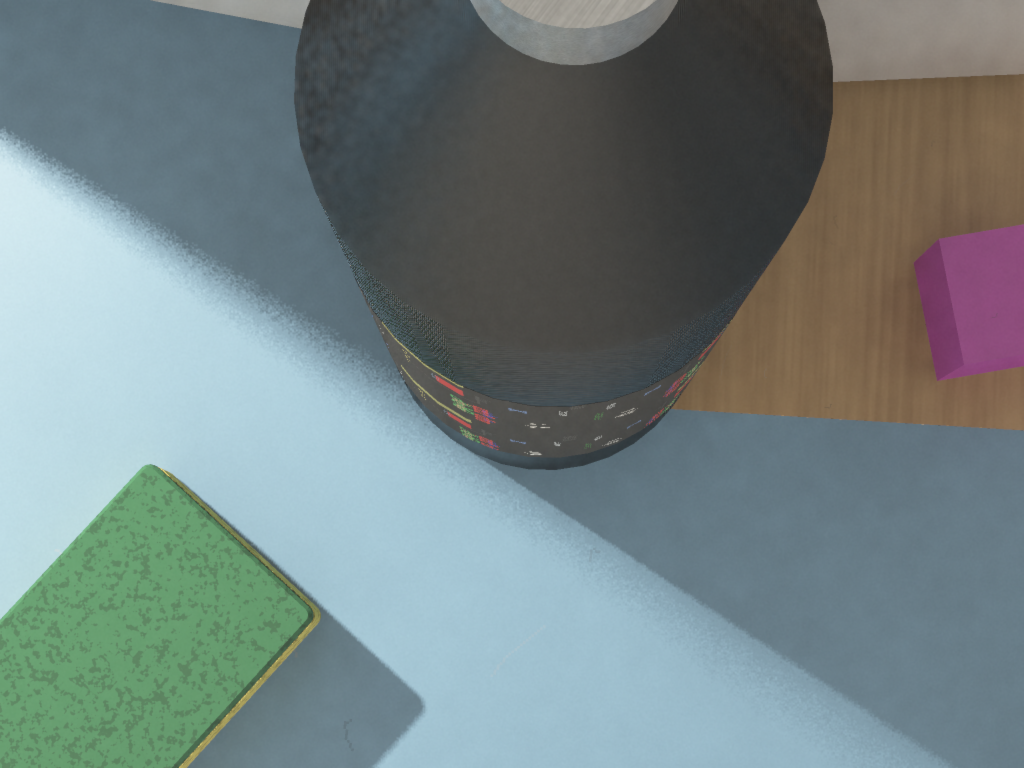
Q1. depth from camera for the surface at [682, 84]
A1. 10.9 in

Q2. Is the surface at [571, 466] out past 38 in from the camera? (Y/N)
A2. N

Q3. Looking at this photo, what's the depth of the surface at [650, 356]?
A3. 13.5 in

